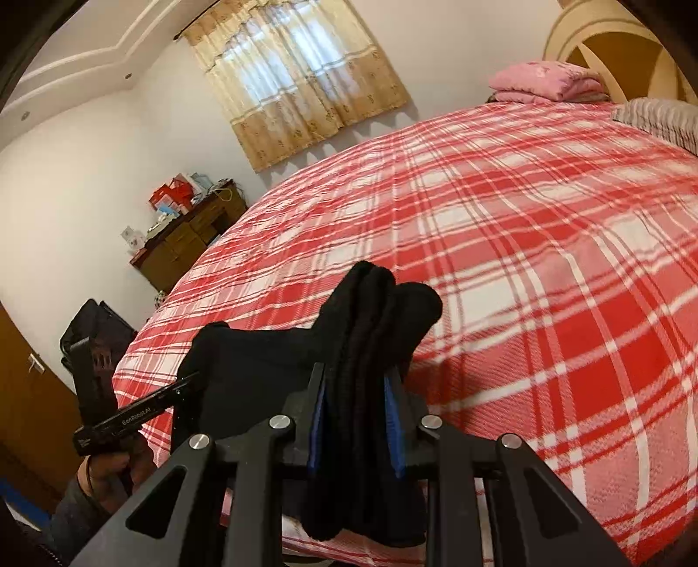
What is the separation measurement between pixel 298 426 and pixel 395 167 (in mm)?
649

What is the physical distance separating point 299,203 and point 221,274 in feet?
0.999

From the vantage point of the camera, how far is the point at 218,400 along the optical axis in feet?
0.713

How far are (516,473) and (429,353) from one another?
0.448 feet

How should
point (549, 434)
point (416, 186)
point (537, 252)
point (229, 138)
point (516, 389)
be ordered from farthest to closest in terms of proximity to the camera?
point (229, 138) > point (416, 186) > point (537, 252) > point (516, 389) > point (549, 434)

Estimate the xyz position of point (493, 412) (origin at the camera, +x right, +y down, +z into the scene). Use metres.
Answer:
(0.083, 0.065, 0.131)

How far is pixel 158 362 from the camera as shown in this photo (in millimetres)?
396

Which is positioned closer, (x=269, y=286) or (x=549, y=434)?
(x=549, y=434)

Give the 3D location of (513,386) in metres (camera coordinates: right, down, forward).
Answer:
(0.098, 0.052, 0.135)

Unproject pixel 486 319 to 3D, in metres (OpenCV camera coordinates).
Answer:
(0.101, 0.015, 0.181)

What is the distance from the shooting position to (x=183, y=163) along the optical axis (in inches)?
87.58

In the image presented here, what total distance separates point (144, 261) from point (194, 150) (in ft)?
4.316

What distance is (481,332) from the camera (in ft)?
0.577

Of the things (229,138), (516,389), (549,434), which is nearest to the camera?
(549,434)

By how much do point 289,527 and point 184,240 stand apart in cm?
210.8

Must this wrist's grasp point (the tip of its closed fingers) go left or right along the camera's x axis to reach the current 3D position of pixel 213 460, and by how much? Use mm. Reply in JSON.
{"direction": "left", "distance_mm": 41}

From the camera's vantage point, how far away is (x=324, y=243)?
1.402 ft

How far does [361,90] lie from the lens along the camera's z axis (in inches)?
64.78

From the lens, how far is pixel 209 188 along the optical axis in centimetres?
217.8

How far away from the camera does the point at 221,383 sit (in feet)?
0.747

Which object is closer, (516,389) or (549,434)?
(549,434)

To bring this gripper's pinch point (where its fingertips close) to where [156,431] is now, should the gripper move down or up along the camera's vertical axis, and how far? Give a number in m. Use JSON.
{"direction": "down", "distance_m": 0.143}

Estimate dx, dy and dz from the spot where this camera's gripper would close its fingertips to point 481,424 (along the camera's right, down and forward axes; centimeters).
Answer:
(7.4, 3.5, 0.0)

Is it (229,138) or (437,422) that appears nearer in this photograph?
(437,422)

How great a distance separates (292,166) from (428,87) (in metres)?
1.395

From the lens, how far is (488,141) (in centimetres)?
48.9

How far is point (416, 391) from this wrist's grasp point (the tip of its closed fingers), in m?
0.063
